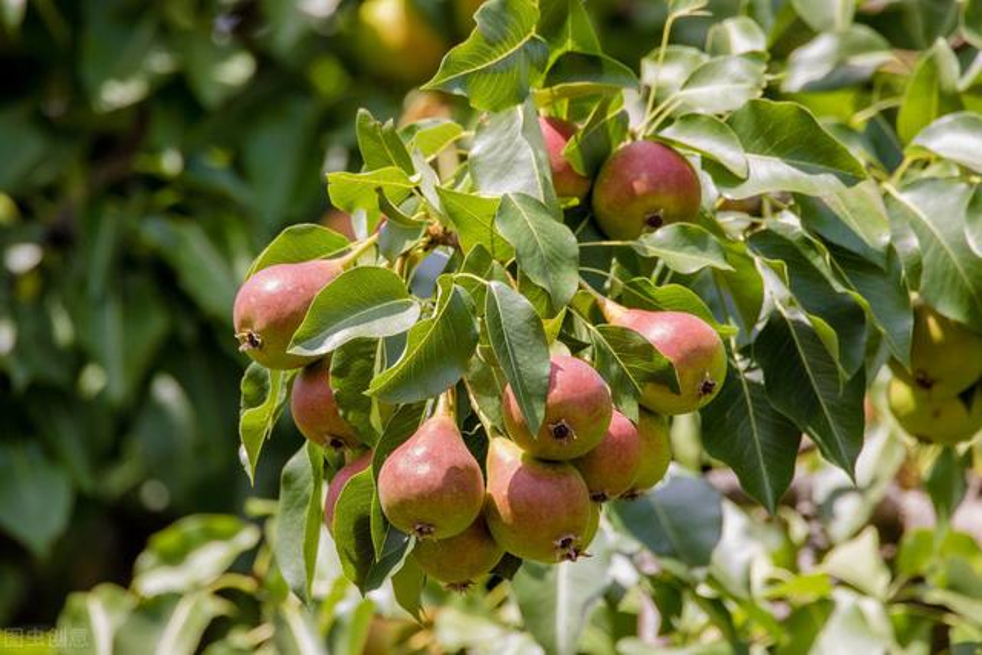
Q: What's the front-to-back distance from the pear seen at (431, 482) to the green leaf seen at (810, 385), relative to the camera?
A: 0.24 meters
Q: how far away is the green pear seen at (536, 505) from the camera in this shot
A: 1.36 meters
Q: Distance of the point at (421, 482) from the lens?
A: 1.35 meters
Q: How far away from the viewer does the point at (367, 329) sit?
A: 1.39 meters
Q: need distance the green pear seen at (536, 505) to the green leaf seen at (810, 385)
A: 0.30 meters
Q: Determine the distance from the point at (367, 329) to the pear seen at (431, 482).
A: 0.10 meters
